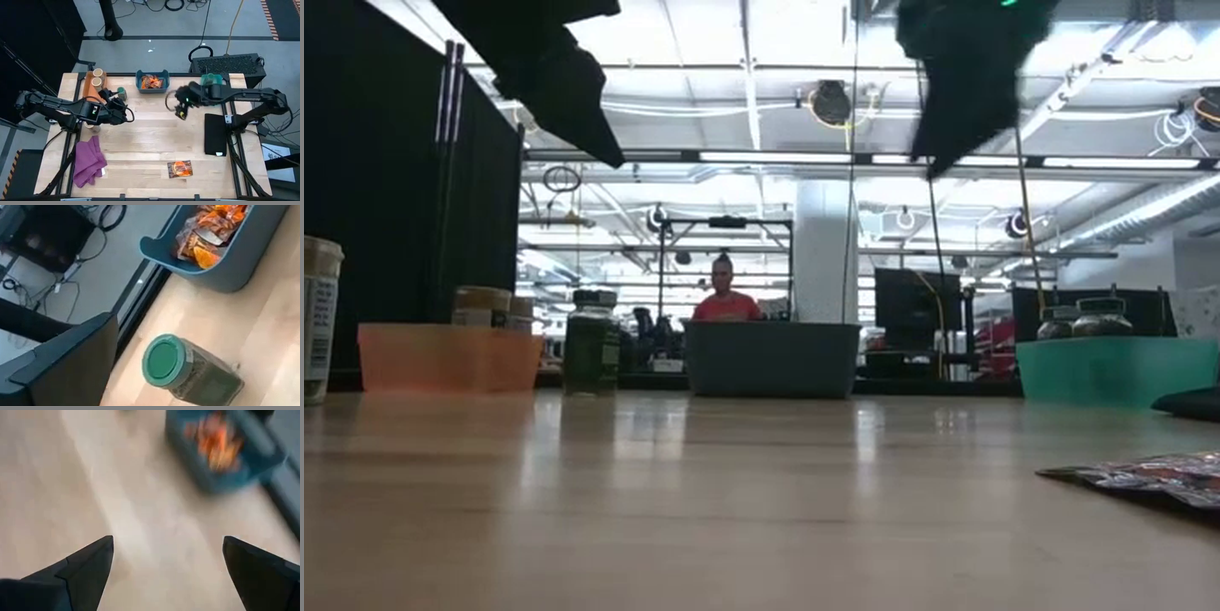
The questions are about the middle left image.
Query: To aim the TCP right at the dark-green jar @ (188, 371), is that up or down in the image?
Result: Down.
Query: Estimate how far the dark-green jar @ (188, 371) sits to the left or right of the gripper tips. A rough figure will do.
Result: Left 8 millimetres.
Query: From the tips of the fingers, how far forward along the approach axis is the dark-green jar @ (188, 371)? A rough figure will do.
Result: About 108 millimetres.
